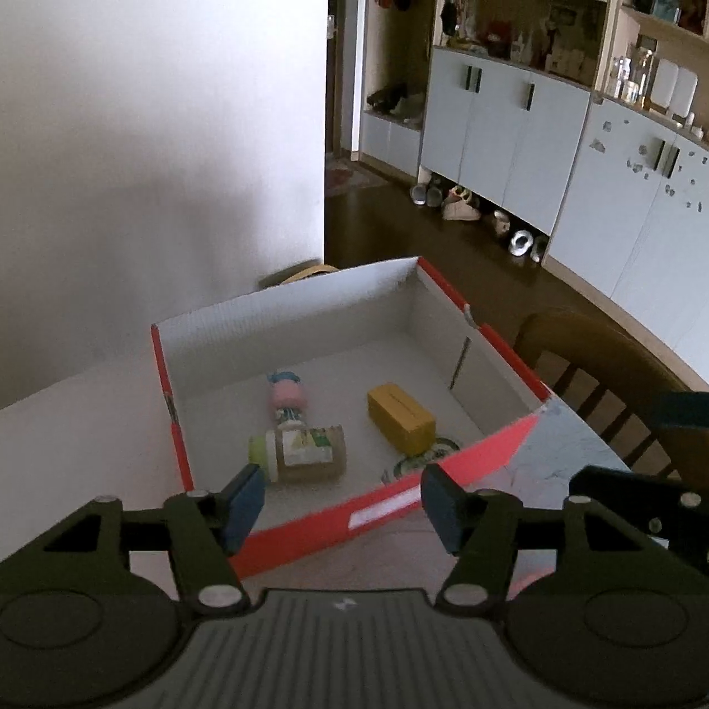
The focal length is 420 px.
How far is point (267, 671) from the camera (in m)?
0.042
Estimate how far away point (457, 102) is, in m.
1.882
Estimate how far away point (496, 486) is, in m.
0.371
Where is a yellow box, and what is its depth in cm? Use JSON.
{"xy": [408, 425], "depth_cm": 36.1}
